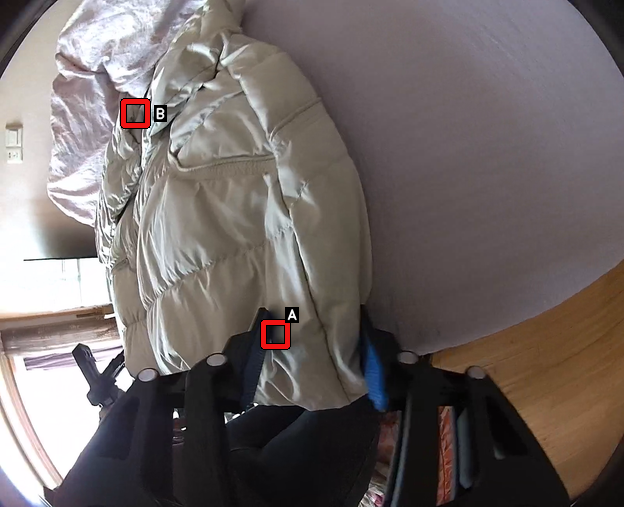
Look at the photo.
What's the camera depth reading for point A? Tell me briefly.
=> 109mm.
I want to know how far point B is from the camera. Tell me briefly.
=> Maybe 232mm.
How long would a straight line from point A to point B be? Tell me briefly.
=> roughly 365mm
